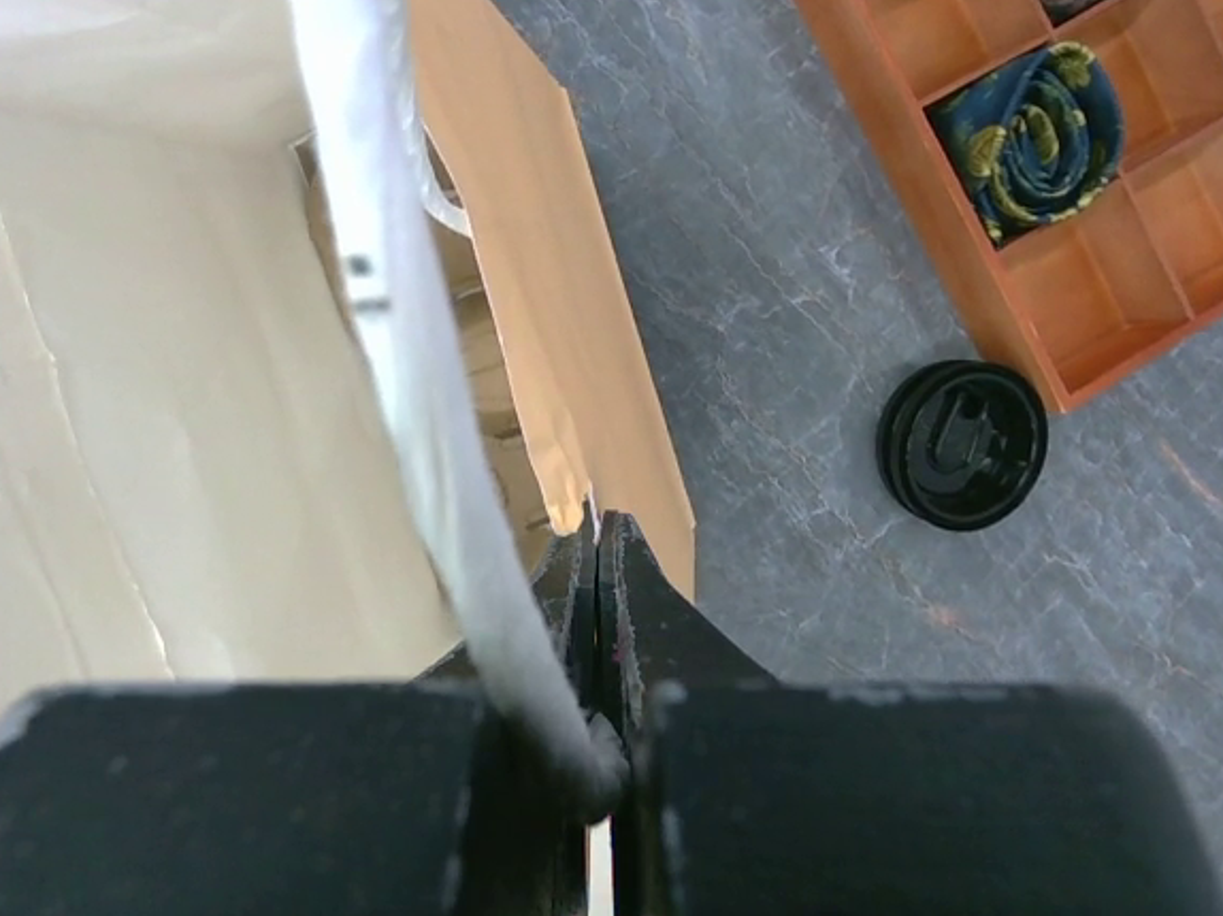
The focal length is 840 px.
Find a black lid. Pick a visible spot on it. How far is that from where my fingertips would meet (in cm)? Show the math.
Where the fingertips would meet: pixel (601, 529), depth ≈ 14.9 cm
Black lid: pixel (964, 422), depth ≈ 44.4 cm
Forward = object depth - fingertip depth = 44.4 - 14.9 = 29.5 cm
Right of the fingertips ≈ 19.0 cm
Down from the fingertips ≈ -1.6 cm
Straight-line distance = √(forward² + right² + down²) = √(29.5² + 19.0² + (-1.6)²) = 35.1 cm
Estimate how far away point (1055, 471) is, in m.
0.477
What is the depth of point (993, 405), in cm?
44.3
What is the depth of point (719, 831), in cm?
3.1
